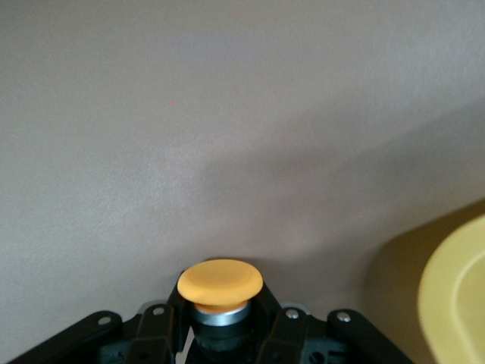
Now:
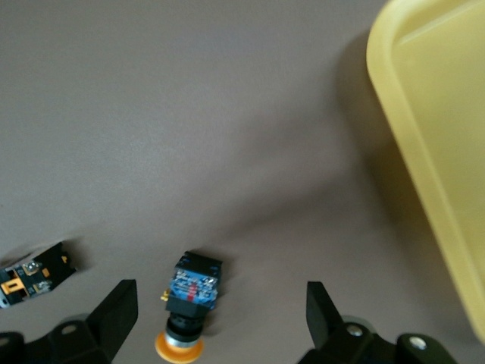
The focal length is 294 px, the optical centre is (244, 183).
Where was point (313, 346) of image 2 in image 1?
on the gripper
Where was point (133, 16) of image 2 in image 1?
[169, 124]
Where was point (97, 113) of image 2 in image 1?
[97, 239]
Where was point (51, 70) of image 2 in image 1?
[49, 174]
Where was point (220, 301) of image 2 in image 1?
out of view
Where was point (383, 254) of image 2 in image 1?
out of view
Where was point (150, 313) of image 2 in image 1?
out of view
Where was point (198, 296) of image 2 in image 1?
out of view
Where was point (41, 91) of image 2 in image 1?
[30, 198]
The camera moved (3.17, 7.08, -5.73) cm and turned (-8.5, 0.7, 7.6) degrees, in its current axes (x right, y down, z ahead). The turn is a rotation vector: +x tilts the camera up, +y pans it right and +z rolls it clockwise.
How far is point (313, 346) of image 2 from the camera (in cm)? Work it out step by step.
Same point in image 1: it moves with the camera, so can't triangulate
Depth by eye ≈ 25.0 cm
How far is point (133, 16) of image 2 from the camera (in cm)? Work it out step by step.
Same point in image 1: (169, 124)
Lens distortion: small
Corrected for the turn = (169, 124) rotated by (8.5, -0.7, -7.6) degrees = (152, 88)
Disparity in y = 88 − 16 = 72 px
Pixels from centre = 88 − 183 = -95 px
Depth = (focal length × move down − pixels from centre × move ahead) / disparity = (294 × 7.08 − (-95) × (-5.73)) / 72 = (2081.52 − 544.35) / 72 = 1537.17 / 72 = 21.3 cm
